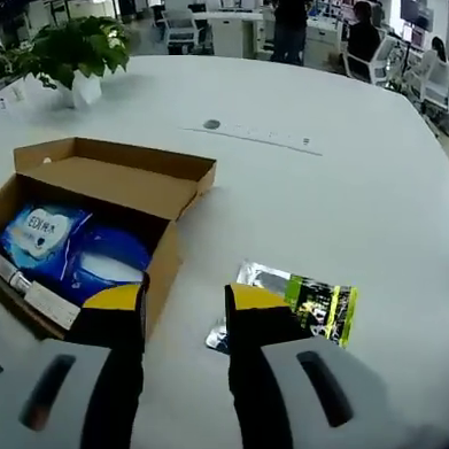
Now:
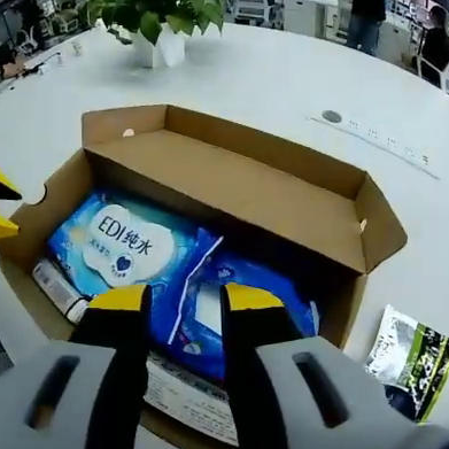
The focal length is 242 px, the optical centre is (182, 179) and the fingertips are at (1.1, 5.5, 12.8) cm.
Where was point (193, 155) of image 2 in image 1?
[91, 170]
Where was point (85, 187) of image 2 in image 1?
[19, 199]
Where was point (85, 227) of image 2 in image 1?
[21, 226]
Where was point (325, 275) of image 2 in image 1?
[153, 227]
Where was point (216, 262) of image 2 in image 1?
[92, 232]
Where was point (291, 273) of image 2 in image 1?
[135, 231]
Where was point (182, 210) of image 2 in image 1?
[72, 203]
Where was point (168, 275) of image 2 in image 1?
[62, 242]
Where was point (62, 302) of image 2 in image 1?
[7, 275]
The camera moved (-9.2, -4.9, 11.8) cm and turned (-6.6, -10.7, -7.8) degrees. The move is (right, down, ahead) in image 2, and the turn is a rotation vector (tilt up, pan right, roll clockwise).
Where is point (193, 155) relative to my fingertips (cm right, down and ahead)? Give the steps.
In image 1: (91, 170)
Lens distortion: too large to triangulate
Depth by eye ≈ 28.3 cm
Right of the camera = (x - centre x) · depth / focal length = (193 - 182) · 28.3 / 242 = 1.3 cm
Down from the camera = (y - centre y) · depth / focal length = (155 - 179) · 28.3 / 242 = -2.8 cm
Offset = (right, down, depth) - fingertips = (1.3, -2.8, 28.3) - (1.1, 5.5, 12.8) = (0.2, -8.3, 15.5) cm
Would closing now pinch that exact spot? no
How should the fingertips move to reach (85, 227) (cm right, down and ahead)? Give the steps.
In image 1: (21, 226)
Lens distortion: noticeable, but triangulation still works here
Corrected for the turn = (21, 226) rotated by (6.6, 10.7, 7.8) degrees = (78, 178)
Disparity in y = 178 - 227 = -49 px
Pixels from centre = 178 - 179 = -1 px
Depth = (focal length · move down - pixels from centre · move ahead) / disparity = (242 · (-4.9) - (-1) · 11.8) / (-49) = (-1185.8 - (-11.8)) / (-49) = -1174 / (-49) = 24.0 cm
Right of the camera ≈ -10.4 cm
Down from the camera ≈ 5.2 cm
Offset = (right, down, depth) - fingertips = (-10.4, 5.2, 24.0) - (1.1, 5.5, 12.8) = (-11.5, -0.3, 11.2) cm
Would closing now pinch that exact spot? no
